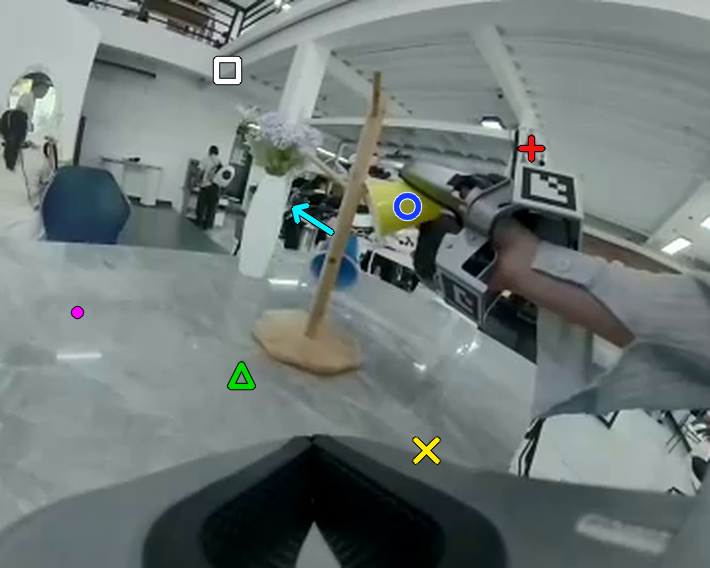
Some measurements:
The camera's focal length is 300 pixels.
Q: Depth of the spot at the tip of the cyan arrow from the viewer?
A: Roughly 255.4 cm.
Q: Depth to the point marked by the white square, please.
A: About 358.5 cm.
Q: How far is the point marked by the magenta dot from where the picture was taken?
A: 26.1 cm from the camera.
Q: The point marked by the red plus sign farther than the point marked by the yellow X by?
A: Depth difference is 123.9 cm.
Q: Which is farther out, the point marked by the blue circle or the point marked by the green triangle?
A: The point marked by the blue circle is farther.
